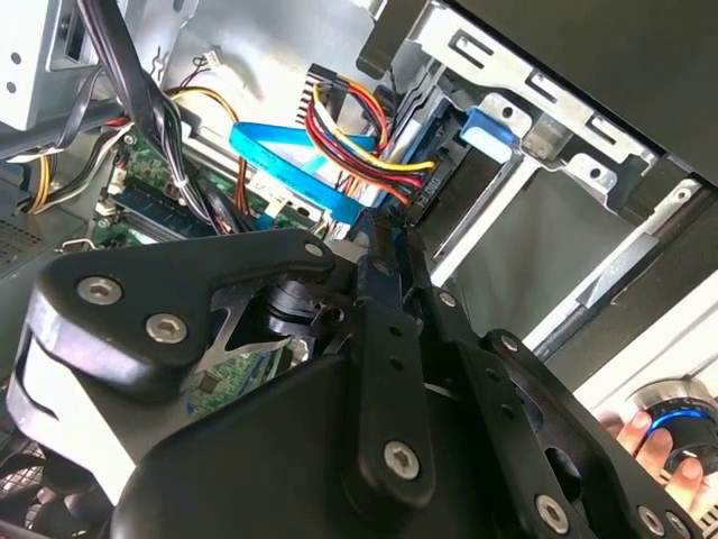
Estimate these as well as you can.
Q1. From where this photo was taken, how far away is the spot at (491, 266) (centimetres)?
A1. That's 27.9cm.

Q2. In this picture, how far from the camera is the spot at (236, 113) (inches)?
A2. 11.8in.

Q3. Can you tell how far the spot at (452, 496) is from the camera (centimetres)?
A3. Roughly 6.8cm from the viewpoint.

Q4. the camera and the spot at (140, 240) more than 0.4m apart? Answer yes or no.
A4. no

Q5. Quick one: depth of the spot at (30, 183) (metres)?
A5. Looks like 0.329m.

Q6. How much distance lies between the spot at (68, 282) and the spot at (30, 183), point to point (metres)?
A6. It's about 0.333m.

